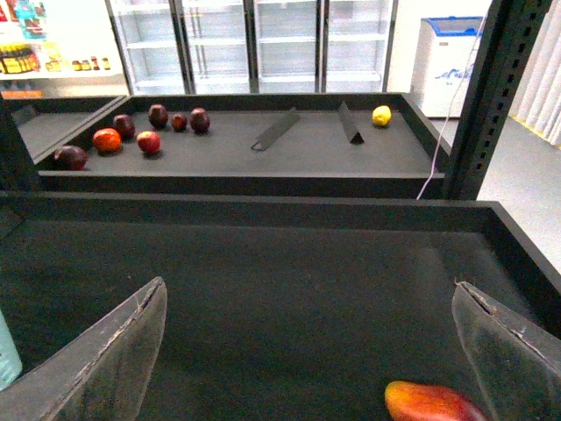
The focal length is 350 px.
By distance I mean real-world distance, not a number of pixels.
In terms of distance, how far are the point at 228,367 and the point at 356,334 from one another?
0.21m

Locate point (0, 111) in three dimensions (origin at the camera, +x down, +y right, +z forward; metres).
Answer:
(-0.233, -0.634, 0.783)

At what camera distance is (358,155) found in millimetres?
1113

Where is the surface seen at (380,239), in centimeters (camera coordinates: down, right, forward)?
(5.5, 22.7, 79.0)

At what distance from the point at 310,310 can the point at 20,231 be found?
0.72 metres

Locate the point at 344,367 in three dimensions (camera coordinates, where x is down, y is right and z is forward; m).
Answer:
(0.230, 0.097, 0.524)

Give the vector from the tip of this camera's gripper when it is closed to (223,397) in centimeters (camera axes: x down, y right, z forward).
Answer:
(23.4, -8.8, 38.6)

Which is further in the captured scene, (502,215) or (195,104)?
(195,104)

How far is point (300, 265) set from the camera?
0.72 meters

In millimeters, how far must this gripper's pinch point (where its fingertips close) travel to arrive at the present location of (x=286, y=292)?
569

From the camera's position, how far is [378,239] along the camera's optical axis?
0.79 meters

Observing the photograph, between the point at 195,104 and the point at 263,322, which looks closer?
the point at 263,322

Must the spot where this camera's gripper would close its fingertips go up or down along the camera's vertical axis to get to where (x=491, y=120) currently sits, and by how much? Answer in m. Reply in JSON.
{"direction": "up", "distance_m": 0.212}

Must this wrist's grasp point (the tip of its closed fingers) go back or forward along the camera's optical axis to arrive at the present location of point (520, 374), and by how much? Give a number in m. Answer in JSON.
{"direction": "back", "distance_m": 0.025}

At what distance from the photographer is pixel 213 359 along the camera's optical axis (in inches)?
21.18

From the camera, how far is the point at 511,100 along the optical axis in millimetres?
670

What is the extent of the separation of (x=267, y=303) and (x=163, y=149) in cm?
74.5

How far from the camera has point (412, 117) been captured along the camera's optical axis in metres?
1.31

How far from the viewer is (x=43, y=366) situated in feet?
0.21

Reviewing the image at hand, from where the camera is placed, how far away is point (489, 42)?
25.11 inches

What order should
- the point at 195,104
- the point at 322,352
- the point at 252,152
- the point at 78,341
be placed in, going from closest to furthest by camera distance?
the point at 78,341 → the point at 322,352 → the point at 252,152 → the point at 195,104

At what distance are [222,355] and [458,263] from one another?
50.5cm

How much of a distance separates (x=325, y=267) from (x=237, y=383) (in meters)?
0.29

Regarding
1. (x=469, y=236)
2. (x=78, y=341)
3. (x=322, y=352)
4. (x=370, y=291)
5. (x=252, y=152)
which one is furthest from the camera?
(x=252, y=152)

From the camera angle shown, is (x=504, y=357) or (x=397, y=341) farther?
(x=397, y=341)

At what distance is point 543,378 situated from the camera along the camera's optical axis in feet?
0.23

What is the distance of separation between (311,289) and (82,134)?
97.0cm
